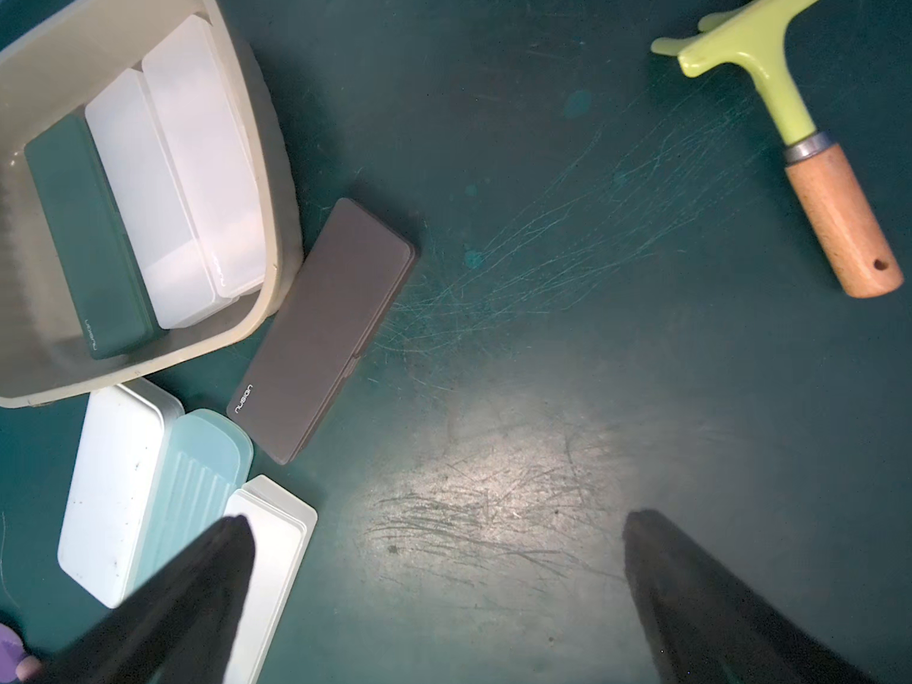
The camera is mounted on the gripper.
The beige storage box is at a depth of 38.6 cm.
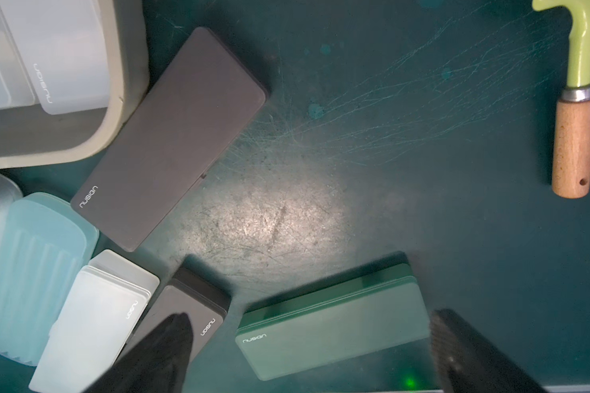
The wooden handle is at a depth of 20.0 cm.
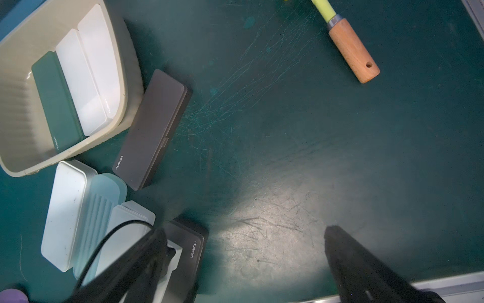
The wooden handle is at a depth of 21.8 cm.
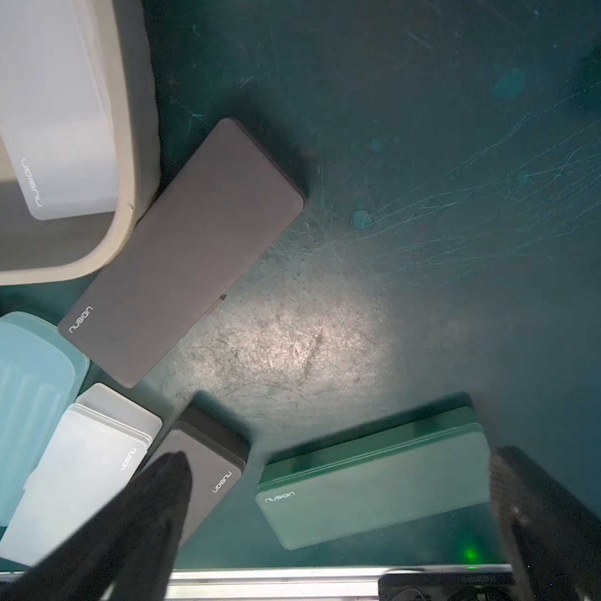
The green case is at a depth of 27.6 cm.
